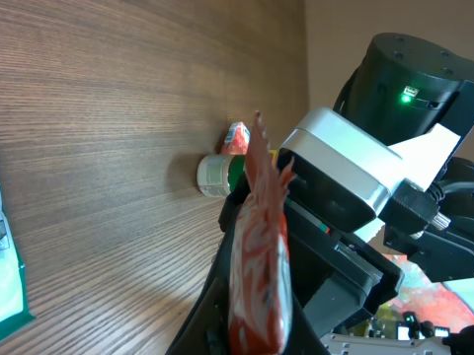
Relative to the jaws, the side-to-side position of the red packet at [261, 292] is 0.3 cm to the right.
